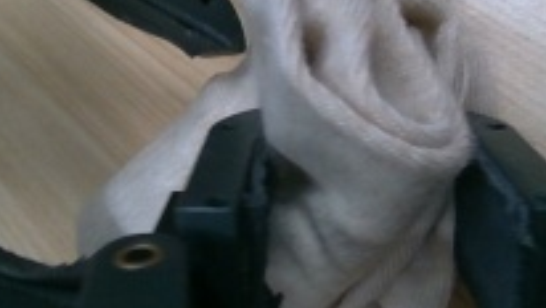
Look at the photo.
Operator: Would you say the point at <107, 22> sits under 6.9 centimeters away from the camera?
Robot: no
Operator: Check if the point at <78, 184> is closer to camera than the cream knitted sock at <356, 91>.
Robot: no
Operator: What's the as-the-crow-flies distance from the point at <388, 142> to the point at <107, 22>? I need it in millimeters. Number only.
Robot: 111
